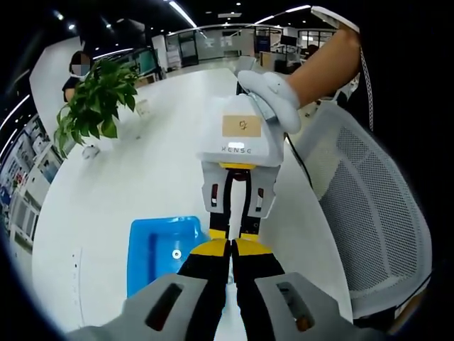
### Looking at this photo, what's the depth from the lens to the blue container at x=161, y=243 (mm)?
Somewhere near 226 mm.

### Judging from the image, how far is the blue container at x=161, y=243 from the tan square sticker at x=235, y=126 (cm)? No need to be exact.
The distance is about 24 cm.

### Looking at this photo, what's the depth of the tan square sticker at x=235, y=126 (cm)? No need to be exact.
Close to 9 cm.

